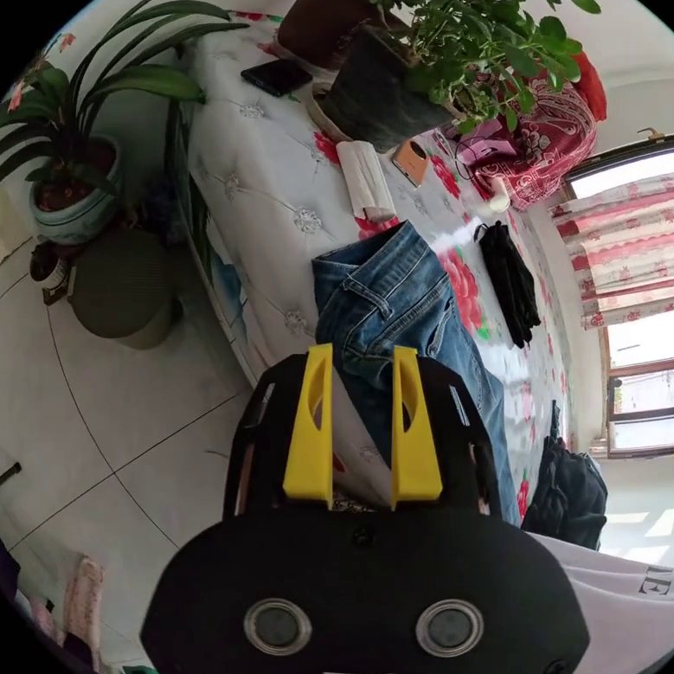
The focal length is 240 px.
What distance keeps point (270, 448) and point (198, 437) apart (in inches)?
44.60

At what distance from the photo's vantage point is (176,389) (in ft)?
3.073

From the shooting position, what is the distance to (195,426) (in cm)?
94.8

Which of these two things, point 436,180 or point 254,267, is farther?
point 436,180

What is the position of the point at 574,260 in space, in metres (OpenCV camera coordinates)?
(1.960, -0.677, 1.344)

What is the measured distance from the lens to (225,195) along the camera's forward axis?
1.048 feet

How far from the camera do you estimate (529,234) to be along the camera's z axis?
1.422 meters

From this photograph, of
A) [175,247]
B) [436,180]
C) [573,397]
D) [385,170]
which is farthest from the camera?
[573,397]

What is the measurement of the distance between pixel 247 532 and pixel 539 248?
2.443m

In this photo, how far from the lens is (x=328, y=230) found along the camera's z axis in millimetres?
322

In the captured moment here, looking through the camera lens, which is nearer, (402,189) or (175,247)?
(402,189)

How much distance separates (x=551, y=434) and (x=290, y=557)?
5.536 ft

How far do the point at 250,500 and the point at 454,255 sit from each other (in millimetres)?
624

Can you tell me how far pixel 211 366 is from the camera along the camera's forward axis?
3.430ft

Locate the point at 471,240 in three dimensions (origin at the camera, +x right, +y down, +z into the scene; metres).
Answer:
(0.392, -0.293, 0.623)

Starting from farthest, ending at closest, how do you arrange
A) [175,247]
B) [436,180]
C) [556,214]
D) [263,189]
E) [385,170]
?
[556,214]
[175,247]
[436,180]
[385,170]
[263,189]

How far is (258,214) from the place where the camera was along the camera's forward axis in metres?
0.296

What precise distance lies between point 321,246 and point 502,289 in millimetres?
644

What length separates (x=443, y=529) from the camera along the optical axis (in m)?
0.042

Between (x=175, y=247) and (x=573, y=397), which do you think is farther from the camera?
(x=573, y=397)

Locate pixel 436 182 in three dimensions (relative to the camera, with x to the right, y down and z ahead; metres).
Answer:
(0.268, -0.445, 0.573)

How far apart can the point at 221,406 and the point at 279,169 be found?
1.018 m

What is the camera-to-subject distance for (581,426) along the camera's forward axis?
5.660 feet
